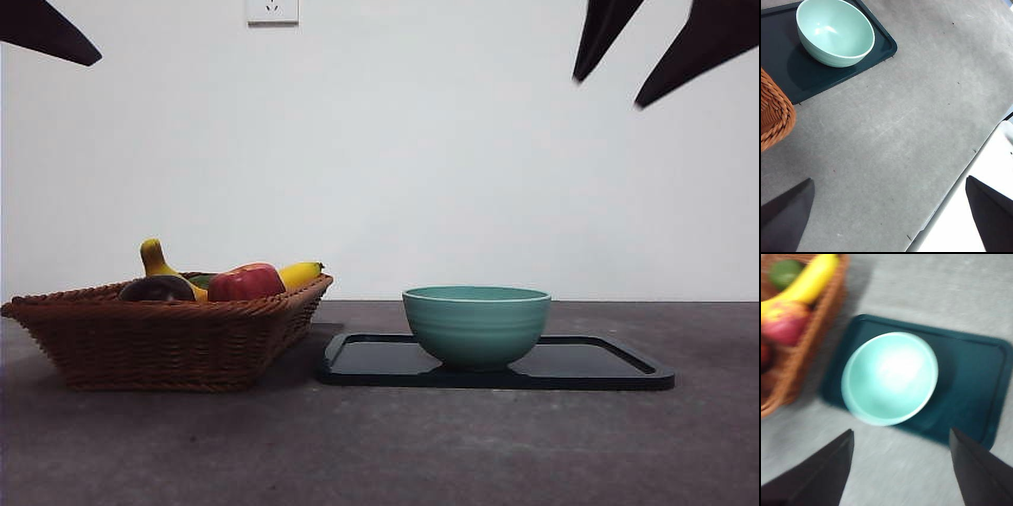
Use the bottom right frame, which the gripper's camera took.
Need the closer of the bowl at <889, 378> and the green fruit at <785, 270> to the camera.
bowl

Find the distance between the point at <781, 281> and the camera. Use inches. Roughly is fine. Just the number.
17

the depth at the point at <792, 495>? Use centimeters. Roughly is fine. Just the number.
7

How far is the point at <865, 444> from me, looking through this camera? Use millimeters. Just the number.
343

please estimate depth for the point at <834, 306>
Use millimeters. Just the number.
415

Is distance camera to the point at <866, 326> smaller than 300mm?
No.

